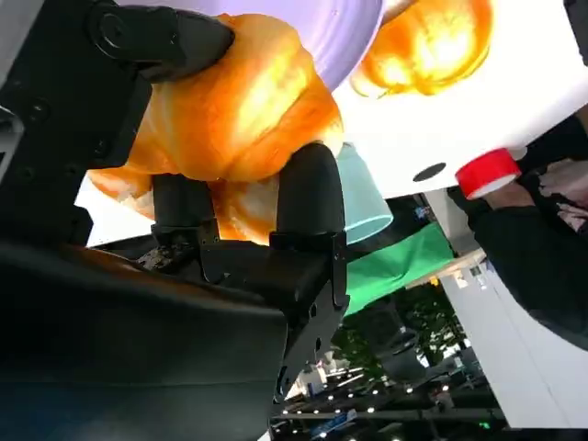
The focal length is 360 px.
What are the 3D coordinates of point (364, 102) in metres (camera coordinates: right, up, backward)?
(0.065, 0.113, -0.332)

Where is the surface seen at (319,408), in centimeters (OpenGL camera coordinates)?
(28.7, -213.6, -414.5)

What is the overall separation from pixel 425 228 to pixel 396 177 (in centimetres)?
57.9

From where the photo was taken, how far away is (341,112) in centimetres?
33.6

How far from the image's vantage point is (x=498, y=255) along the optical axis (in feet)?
2.629

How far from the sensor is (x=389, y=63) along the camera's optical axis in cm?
24.3

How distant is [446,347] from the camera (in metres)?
4.115

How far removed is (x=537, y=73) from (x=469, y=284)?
222.8 centimetres

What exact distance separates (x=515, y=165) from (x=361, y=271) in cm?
44.5

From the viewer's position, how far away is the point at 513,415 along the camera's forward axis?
2277 millimetres

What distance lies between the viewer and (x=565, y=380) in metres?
1.944

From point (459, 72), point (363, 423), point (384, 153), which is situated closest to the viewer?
point (459, 72)

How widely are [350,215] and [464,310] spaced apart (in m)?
2.457

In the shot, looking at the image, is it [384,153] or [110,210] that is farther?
[384,153]

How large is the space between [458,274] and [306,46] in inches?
98.10

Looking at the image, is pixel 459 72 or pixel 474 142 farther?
pixel 474 142

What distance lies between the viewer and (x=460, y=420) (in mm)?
3773

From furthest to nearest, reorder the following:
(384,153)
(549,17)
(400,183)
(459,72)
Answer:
(400,183) → (384,153) → (549,17) → (459,72)

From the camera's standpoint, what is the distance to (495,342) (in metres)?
2.282

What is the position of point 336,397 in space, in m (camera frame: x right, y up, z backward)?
(0.497, -2.041, -4.215)

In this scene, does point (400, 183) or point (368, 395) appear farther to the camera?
point (368, 395)

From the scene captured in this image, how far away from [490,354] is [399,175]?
2.312m

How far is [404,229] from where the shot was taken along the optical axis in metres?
1.050
